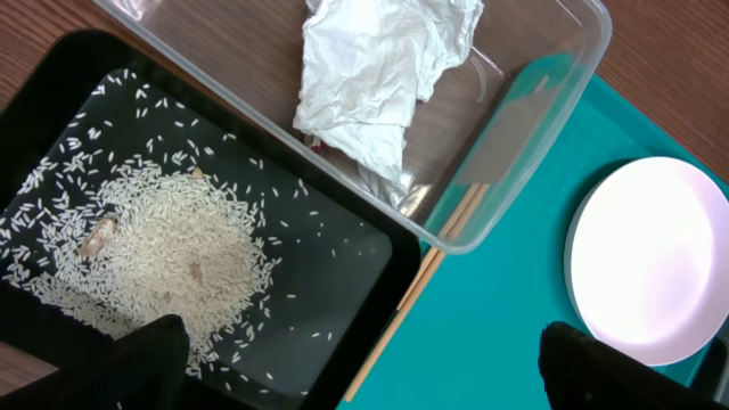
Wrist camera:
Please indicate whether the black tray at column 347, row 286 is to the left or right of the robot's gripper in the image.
left
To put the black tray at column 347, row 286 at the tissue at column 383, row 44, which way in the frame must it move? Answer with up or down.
up
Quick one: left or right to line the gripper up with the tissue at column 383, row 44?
right
